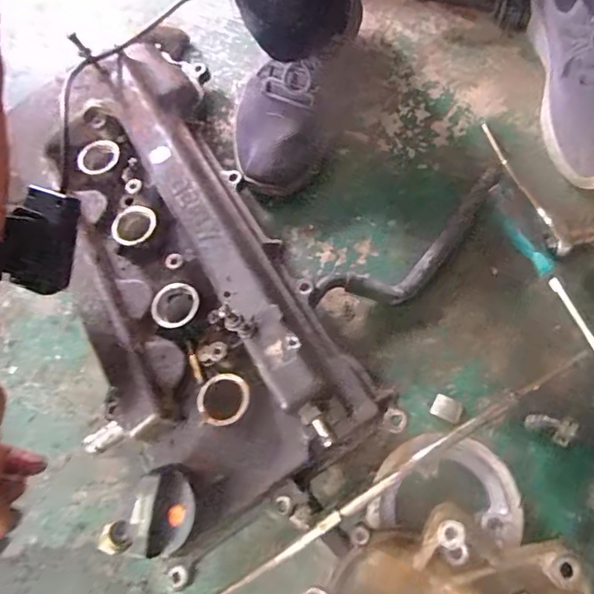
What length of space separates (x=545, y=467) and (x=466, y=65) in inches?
16.94

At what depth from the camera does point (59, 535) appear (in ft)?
1.535

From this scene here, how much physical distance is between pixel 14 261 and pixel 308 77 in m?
0.291

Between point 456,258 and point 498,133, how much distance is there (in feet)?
0.507

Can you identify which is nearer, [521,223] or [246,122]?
[521,223]

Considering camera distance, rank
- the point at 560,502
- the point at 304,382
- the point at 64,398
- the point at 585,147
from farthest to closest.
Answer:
the point at 64,398
the point at 585,147
the point at 560,502
the point at 304,382

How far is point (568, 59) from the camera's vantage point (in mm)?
434

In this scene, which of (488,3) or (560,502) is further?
(488,3)

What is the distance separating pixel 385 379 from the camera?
446 millimetres

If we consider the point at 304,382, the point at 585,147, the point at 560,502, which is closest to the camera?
the point at 304,382

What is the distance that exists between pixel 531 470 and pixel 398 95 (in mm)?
411

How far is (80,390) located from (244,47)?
1.345 feet

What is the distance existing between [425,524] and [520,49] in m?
0.505

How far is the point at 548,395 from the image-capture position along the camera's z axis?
0.428 metres

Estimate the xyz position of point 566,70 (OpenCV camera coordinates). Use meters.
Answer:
(0.267, -0.224, 0.438)

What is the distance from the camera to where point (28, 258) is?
36.1 centimetres

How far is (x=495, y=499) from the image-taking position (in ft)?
1.303

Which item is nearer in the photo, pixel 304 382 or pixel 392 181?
pixel 304 382

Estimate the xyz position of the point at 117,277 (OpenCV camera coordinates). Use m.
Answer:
(-0.141, -0.019, 0.450)

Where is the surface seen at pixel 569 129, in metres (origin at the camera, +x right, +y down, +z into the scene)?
(0.274, -0.168, 0.446)

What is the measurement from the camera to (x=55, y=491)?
1.577ft

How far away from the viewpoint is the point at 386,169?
0.519m

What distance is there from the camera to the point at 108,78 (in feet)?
1.623
